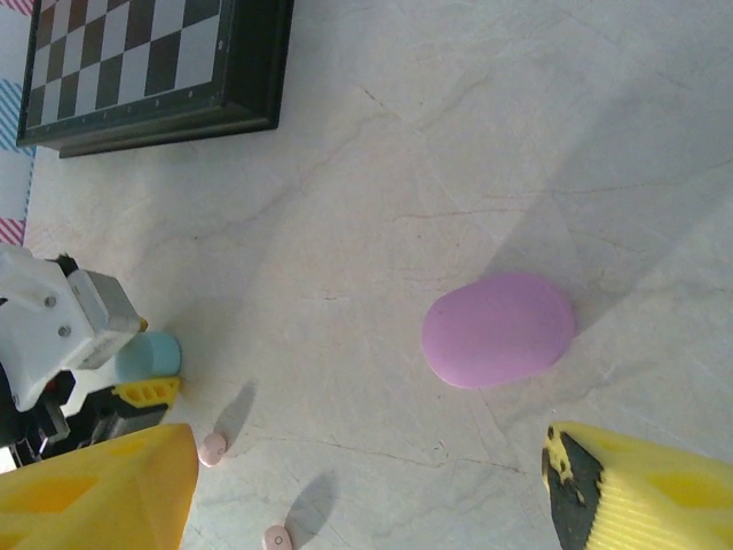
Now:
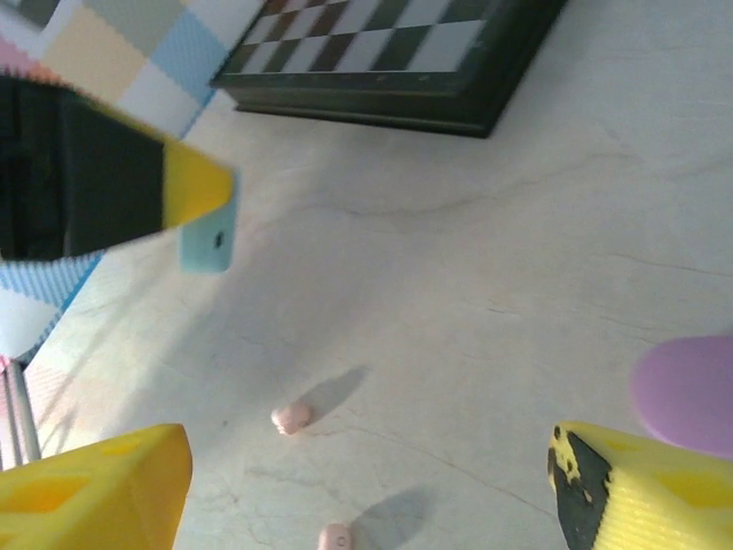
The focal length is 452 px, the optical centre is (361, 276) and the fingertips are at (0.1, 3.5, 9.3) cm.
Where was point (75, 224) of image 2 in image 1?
out of view
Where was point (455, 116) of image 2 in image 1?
[241, 115]
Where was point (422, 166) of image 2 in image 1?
[234, 173]
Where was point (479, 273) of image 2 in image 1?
[308, 266]
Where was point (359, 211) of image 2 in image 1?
[199, 234]
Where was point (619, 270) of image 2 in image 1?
[407, 231]
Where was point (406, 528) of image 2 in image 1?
[323, 509]
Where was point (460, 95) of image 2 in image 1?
[225, 104]
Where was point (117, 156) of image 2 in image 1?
out of view
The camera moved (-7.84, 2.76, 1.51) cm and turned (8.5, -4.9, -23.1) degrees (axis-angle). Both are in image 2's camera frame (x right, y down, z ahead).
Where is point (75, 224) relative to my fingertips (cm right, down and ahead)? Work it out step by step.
Same point in image 1: out of view, so can't triangulate
Estimated depth ≈ 15.9 cm
Right of the camera ≈ -10.2 cm
Down from the camera ≈ -1.9 cm
Offset = (right, down, depth) - fingertips = (-10.2, -1.9, 15.9) - (0.1, 3.5, 9.3) = (-10.3, -5.4, 6.6) cm
Between the fingers? no
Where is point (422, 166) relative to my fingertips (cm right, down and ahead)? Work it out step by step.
Same point in image 1: (234, 173)
Lens distortion: small
Corrected for the turn = (234, 173) rotated by (-8.5, 4.9, 23.1) degrees = (312, 209)
Disparity in x = 312 - 422 = -110 px
Pixels from centre = 312 - 361 = -49 px
Depth = (focal length × move right - pixels from centre × move ahead) / disparity = (452 × (-7.84) - (-49) × 1.51) / (-110) = (-3543.68 - (-73.99)) / (-110) = -3469.69 / (-110) = 31.5 cm
Right of the camera = (x - centre x) × depth / focal length = (422 - 361) × 31.5 / 452 = 4.3 cm
Down from the camera = (y - centre y) × depth / focal length = (166 - 276) × 31.5 / 452 = -7.7 cm
Offset = (right, down, depth) - fingertips = (4.3, -7.7, 31.5) - (0.1, 3.5, 9.3) = (4.2, -11.2, 22.2) cm
Between the fingers? no
